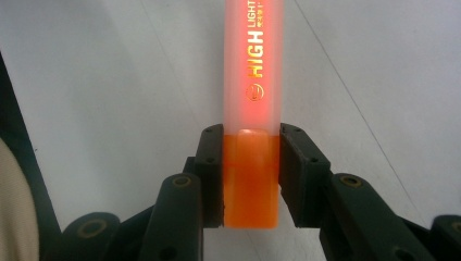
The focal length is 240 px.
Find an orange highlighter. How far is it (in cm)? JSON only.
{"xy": [253, 15], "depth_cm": 7.8}
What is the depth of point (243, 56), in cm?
7.9
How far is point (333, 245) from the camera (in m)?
0.066
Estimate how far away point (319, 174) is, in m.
0.069
